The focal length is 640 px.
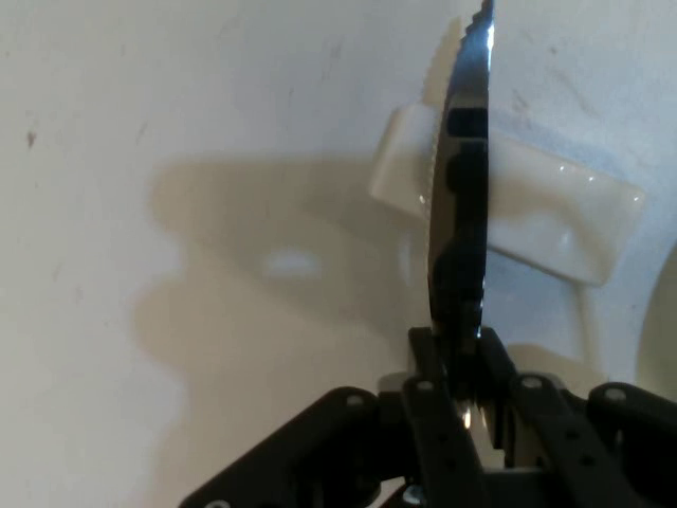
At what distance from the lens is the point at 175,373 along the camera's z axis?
8.69 inches

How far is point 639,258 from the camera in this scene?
0.662 ft

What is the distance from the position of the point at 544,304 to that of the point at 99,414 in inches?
6.12

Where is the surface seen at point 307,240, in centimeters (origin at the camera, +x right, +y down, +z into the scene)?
(-1.1, -0.4, 21.1)

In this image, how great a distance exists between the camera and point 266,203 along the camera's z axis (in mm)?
211

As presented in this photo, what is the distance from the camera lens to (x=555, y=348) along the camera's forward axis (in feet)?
0.680

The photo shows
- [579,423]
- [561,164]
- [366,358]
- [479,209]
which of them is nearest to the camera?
[579,423]

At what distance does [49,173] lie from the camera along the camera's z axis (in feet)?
0.711

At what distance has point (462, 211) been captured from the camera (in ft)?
0.520

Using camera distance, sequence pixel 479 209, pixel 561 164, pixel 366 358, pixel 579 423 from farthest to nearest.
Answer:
pixel 366 358 > pixel 561 164 > pixel 479 209 > pixel 579 423

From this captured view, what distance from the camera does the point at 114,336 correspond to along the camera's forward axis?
0.726ft

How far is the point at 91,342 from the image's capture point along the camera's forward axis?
22.2 centimetres

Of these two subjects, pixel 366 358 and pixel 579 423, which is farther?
pixel 366 358

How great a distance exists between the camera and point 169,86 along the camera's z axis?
0.210 meters

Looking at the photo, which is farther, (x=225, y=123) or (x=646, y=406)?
(x=225, y=123)

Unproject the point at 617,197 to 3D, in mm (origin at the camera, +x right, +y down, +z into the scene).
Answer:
(82, -16, 190)

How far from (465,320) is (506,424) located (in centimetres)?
3.4

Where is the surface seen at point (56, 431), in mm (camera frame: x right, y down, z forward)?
(-99, 63, 227)

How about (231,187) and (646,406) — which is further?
(231,187)

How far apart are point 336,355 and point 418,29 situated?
0.108 meters

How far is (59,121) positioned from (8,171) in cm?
2.5

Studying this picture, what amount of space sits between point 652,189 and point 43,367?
20.9cm

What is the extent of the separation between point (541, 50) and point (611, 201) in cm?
5.1
